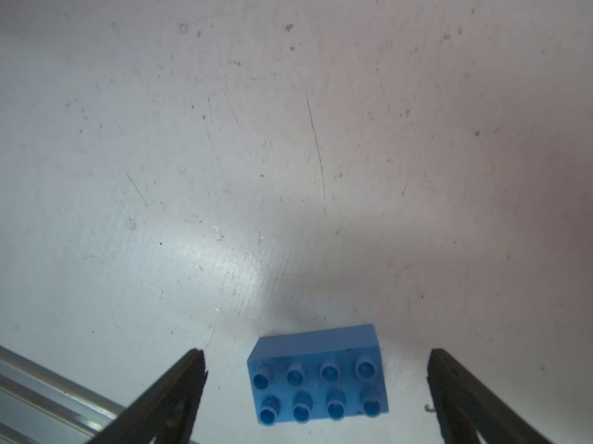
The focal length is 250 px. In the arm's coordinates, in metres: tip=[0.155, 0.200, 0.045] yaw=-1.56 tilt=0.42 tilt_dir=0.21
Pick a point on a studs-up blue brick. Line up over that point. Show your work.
Studs-up blue brick: at (316, 375)
Where the gripper would land: (325, 317)
Offset right in the picture ≈ -0.002 m
Offset up in the picture ≈ -0.017 m
Picture right, in the arm's axes = (cos(yaw), sin(yaw)) = (cos(-1.56), sin(-1.56)) = (0.011, -1.000)
Picture up, in the arm's axes = (-sin(yaw), cos(yaw)) = (1.000, 0.011)
Move = offset right · picture right + offset up · picture up = -0.002 · (0.011, -1.000) + (-0.017) · (1.000, 0.011) = (-0.017, 0.002) m
Goal = tip + move = (0.155, 0.200) + (-0.017, 0.002) = (0.138, 0.202) m
Distance to move = √((-0.017)² + 0.002²) = 0.017 m
Lined up already (within 0.02 m)? 0.017 < 0.02, so yes
